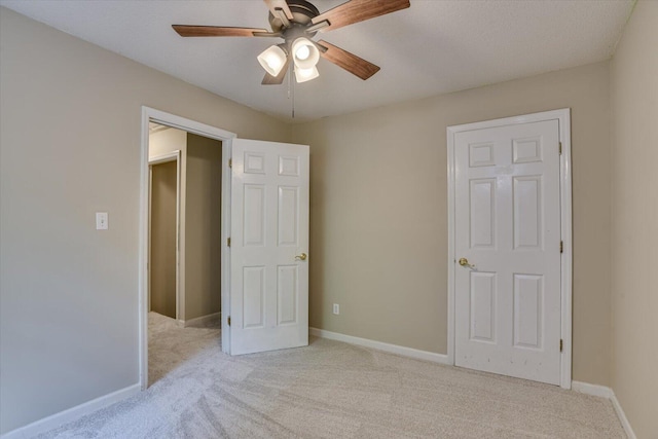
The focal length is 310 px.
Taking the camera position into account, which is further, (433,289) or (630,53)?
(433,289)

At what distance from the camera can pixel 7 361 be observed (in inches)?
67.6

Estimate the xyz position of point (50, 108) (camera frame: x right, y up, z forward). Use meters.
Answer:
(-1.68, 0.67, 1.90)

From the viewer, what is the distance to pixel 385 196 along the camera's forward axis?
3111 mm

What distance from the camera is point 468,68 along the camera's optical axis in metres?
2.36

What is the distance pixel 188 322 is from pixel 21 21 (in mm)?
3093

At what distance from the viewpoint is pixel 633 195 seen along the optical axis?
177cm

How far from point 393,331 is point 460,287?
30.9 inches

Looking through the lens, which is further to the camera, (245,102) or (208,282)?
(208,282)

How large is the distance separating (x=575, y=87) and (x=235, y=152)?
2.79m

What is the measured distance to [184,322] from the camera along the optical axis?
3.74 metres

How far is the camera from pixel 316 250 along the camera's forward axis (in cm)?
355

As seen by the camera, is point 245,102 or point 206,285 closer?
point 245,102

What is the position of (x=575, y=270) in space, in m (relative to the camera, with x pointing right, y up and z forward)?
(1.82, -0.38, 2.32)

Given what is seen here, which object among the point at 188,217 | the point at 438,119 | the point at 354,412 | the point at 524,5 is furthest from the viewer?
the point at 188,217

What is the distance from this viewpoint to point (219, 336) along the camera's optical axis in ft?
11.2

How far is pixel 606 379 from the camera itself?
2.22 metres

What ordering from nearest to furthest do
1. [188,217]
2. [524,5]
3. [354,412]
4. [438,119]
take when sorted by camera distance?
1. [524,5]
2. [354,412]
3. [438,119]
4. [188,217]

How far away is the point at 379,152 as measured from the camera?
3.14 metres

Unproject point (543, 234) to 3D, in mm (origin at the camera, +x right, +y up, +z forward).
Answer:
(1647, -119, 2414)

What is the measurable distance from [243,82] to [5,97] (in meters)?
1.47

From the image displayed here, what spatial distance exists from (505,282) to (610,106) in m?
1.46

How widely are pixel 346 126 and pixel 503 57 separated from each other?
1.55m
